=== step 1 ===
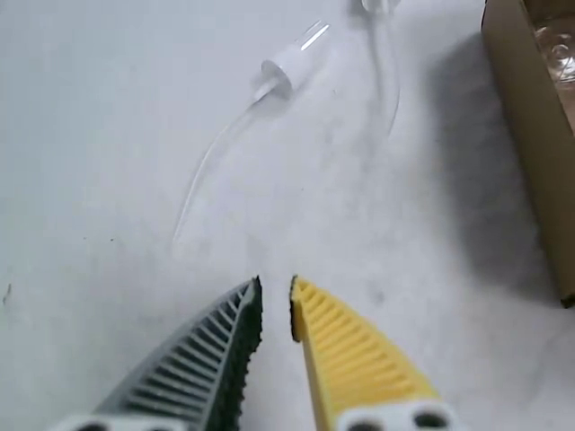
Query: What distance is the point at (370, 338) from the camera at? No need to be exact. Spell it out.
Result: eleven centimetres
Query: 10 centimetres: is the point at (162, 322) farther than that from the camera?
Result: yes
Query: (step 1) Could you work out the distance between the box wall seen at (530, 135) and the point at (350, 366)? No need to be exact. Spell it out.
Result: thirteen centimetres
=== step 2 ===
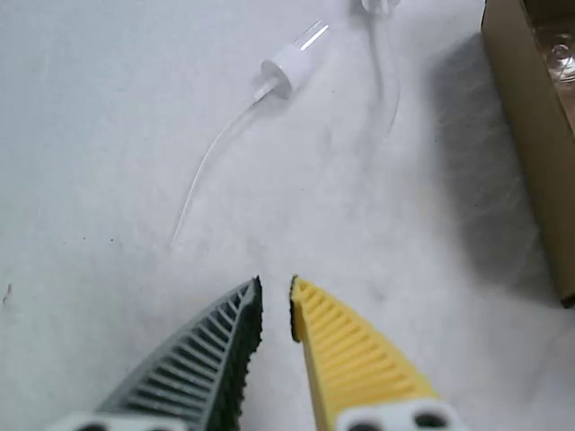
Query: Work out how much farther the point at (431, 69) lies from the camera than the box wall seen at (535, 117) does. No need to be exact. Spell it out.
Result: six centimetres
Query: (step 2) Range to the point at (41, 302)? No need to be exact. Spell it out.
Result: twenty-one centimetres
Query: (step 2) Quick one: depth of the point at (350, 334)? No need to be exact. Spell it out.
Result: eleven centimetres
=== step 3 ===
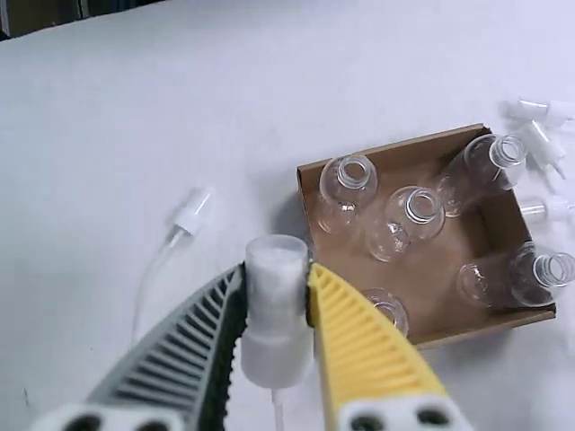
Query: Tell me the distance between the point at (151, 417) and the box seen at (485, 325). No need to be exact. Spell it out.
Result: thirty centimetres
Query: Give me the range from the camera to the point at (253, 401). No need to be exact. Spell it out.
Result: thirty-three centimetres
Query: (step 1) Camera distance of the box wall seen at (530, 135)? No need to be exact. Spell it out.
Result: seventeen centimetres
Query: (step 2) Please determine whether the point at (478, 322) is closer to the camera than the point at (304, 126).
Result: yes
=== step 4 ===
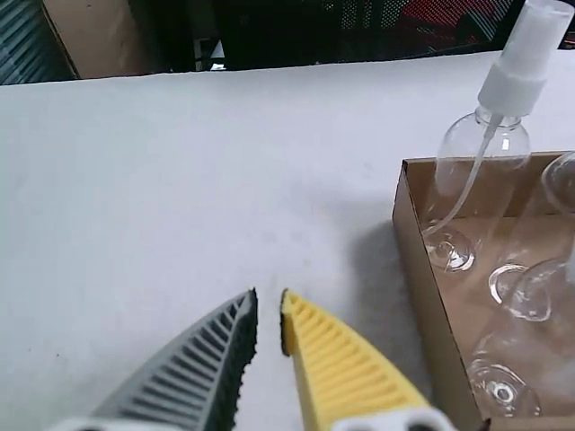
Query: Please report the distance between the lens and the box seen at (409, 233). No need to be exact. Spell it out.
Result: twenty-four centimetres
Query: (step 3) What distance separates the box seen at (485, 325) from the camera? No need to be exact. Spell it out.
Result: thirty-one centimetres
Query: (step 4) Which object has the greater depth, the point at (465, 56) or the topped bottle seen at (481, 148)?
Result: the point at (465, 56)
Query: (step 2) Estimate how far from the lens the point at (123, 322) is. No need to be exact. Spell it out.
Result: twenty centimetres
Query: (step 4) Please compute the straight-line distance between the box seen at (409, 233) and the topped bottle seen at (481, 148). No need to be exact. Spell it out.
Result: seven centimetres
